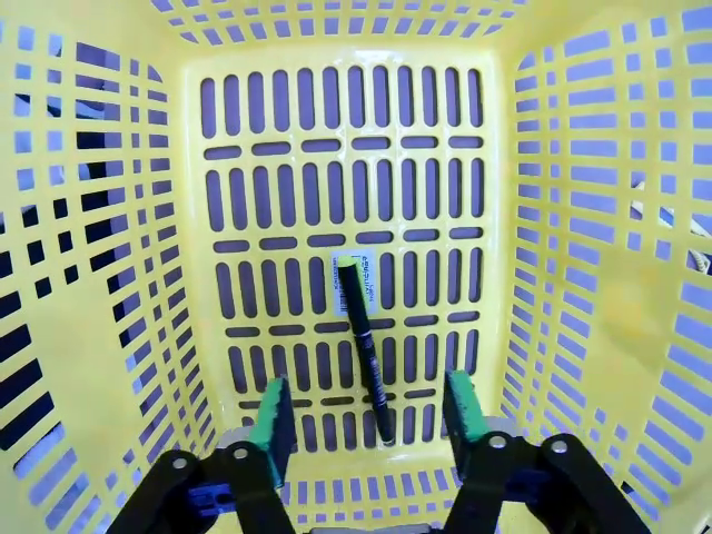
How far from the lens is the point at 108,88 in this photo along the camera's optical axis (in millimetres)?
137

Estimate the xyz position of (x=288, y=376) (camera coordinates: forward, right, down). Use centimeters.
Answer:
(24.8, -4.1, 6.7)

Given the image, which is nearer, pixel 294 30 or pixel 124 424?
pixel 124 424

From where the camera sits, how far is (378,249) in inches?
9.07

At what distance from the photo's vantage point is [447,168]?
0.221 metres

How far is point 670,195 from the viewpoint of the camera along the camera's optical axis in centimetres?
11.1

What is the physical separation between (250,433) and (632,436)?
0.504 feet

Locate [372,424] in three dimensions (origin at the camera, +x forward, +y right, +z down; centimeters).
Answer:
(26.4, 1.3, 10.6)

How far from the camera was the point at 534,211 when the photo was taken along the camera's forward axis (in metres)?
0.203

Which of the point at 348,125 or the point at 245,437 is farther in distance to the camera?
the point at 348,125

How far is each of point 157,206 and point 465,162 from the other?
171 millimetres

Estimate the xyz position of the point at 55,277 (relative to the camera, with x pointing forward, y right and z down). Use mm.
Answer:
(110, -101, 2)

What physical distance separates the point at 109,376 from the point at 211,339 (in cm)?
9.8

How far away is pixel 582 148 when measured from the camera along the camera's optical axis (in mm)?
157

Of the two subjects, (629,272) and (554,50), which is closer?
(629,272)

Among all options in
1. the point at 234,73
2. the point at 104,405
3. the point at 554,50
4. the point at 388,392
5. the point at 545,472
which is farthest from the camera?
the point at 388,392

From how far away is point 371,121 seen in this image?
0.692 feet

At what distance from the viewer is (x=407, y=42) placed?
196 millimetres

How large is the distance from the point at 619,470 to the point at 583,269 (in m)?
0.096

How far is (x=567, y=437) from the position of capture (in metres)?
0.094

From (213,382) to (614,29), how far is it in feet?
0.941

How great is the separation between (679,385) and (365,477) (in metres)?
0.214

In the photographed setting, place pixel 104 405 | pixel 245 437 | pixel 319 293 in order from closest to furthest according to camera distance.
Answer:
1. pixel 245 437
2. pixel 104 405
3. pixel 319 293
